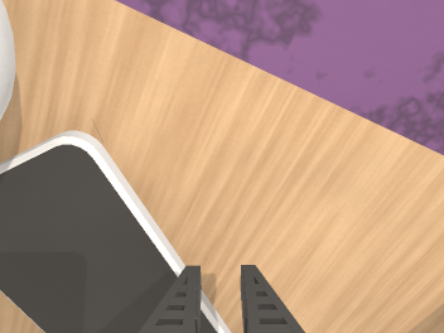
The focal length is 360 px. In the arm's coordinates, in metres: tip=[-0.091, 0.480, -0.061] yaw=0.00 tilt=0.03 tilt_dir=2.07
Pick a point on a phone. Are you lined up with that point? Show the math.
Phone: at (80, 256)
Going straight down, the gripper lands at: (221, 235)
Offset right in the image: about -0.053 m
Offset up in the image: about -0.004 m
Image right, in the arm's axes = (cos(yaw), sin(yaw)) = (cos(0.00), sin(0.00)) = (1.000, 0.000)
Image up, in the arm's axes = (-sin(yaw), cos(yaw)) = (0.000, 1.000)
Move = offset right * image right + offset up * image up = -0.053 * (1.000, 0.000) + (-0.004) * (0.000, 1.000) = (-0.053, -0.004) m
New position = tip + move = (-0.091, 0.480) + (-0.053, -0.004) = (-0.144, 0.476) m
Length of the move = sqrt((-0.053)^2 + (-0.004)^2) = 0.053 m
Lined up (within 0.02 m)? 0.053 >= 0.02, so no
